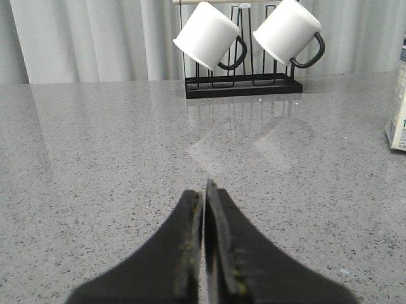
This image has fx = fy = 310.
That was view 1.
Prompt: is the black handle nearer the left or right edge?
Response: Right.

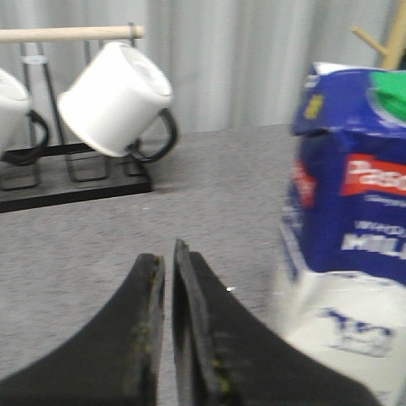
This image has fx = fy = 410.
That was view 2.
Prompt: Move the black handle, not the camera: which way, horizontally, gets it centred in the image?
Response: Right.

